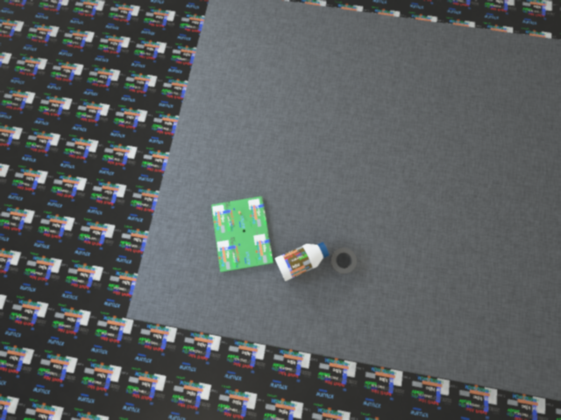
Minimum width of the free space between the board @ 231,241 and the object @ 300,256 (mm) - 7 millimeters
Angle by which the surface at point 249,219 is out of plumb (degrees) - 90°
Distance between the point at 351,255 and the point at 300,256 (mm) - 108 millimeters
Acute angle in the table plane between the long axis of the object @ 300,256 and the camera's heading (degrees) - 69°
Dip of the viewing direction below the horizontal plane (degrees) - 78°
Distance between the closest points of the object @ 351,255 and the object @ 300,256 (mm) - 7 millimeters
